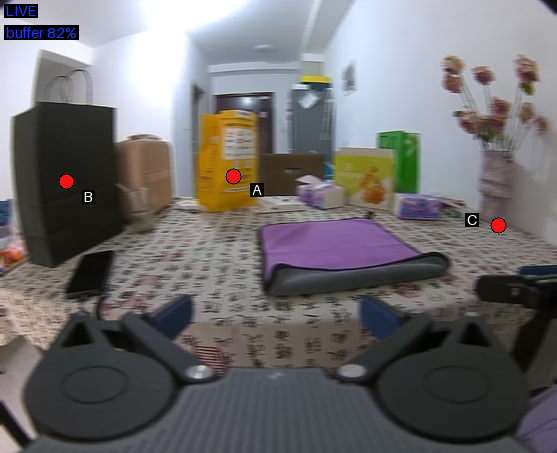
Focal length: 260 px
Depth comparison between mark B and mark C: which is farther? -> Mark C.
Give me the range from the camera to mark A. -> Approximately 76.2cm.
